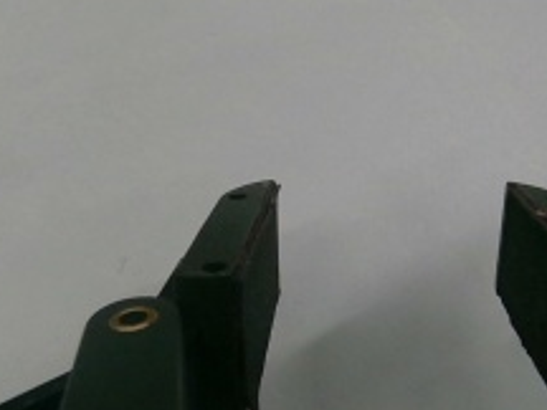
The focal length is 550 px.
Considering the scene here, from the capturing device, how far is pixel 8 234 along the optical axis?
0.535ft

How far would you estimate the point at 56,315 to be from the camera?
14.5 centimetres

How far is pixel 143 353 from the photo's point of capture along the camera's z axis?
6.5 centimetres

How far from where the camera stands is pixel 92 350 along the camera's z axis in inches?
2.63

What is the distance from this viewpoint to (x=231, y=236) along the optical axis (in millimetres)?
86

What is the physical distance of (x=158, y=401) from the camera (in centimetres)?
5.8

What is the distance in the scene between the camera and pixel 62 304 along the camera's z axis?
14.7cm

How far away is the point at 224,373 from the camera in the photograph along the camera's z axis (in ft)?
0.258
